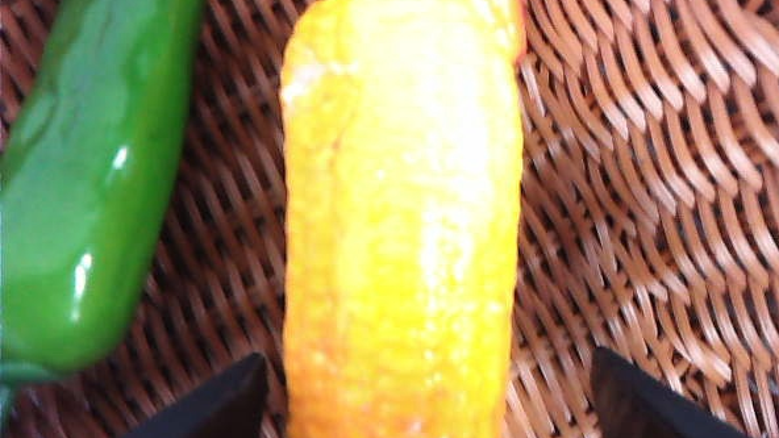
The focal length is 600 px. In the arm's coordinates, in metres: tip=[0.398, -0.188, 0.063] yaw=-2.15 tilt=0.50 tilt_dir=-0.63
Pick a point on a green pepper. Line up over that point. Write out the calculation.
Green pepper: pixel (91, 170)
Going straight down, the gripper lands at: (435, 366)
Gap right in the image ~ -0.068 m
Gap up in the image ~ 0.039 m
Image right, in the arm's axes = (cos(yaw), sin(yaw)) = (cos(-2.15), sin(-2.15)) = (-0.547, -0.837)
Image up, in the arm's axes = (-sin(yaw), cos(yaw)) = (0.837, -0.547)
Move = gap right * image right + gap up * image up = -0.068 * (-0.547, -0.837) + 0.039 * (0.837, -0.547) = (0.070, 0.036) m
Goal = tip + move = (0.398, -0.188) + (0.070, 0.036) = (0.468, -0.152) m
Length of the move = sqrt(0.070**2 + 0.036**2) = 0.079 m
Lined up already (within 0.02 m)? 0.079 >= 0.02, so no
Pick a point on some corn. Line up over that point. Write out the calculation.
Corn: pixel (402, 263)
Going straight down, the gripper lands at: (435, 366)
Gap right in the image ~ -0.006 m
Gap up in the image ~ 0.020 m
Image right, in the arm's axes = (cos(yaw), sin(yaw)) = (cos(-2.15), sin(-2.15)) = (-0.547, -0.837)
Image up, in the arm's axes = (-sin(yaw), cos(yaw)) = (0.837, -0.547)
Move = gap right * image right + gap up * image up = -0.006 * (-0.547, -0.837) + 0.020 * (0.837, -0.547) = (0.020, -0.006) m
Goal = tip + move = (0.398, -0.188) + (0.020, -0.006) = (0.418, -0.194) m
Length of the move = sqrt(0.020**2 + (-0.006)**2) = 0.021 m
Lined up already (within 0.02 m)? 0.021 >= 0.02, so no
